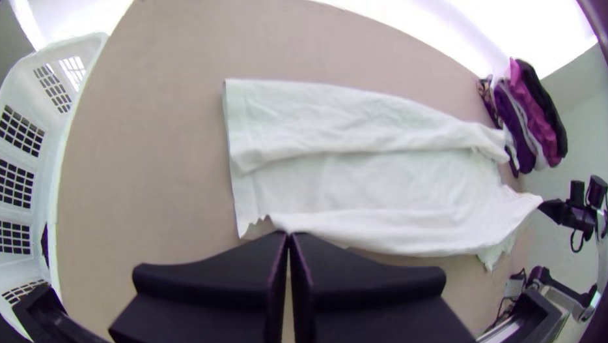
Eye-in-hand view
- Could you estimate how far the shirt near (381, 184) is from the camera in cm? Round it. Write numbers in words.
- Twenty-eight centimetres.
- Please report the distance between the lens and the spot at pixel (346, 304). I need it in cm. Round it. Write numbers in words.
- Four centimetres.
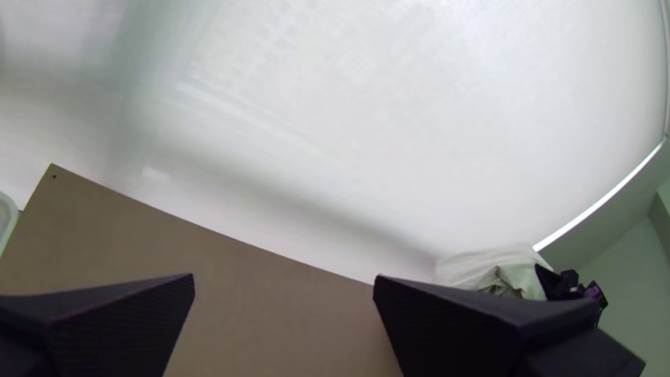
- Could you estimate how far the spot at pixel (300, 18) is from the camera in cm? Round it. Write numbers in words.
- Thirty-seven centimetres.
- Please report the distance between the lens and the spot at pixel (176, 268). I need it in cm. Round it. Write numbers in words.
- Forty-seven centimetres.
